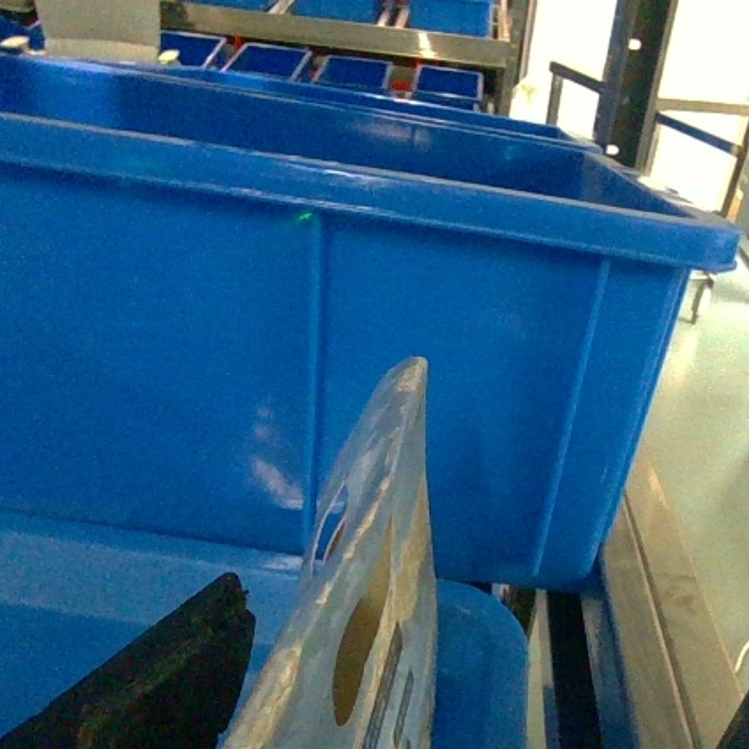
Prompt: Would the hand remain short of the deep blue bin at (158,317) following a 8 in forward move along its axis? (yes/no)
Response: no

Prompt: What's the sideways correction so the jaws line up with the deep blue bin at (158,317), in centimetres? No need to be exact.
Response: left 13 cm

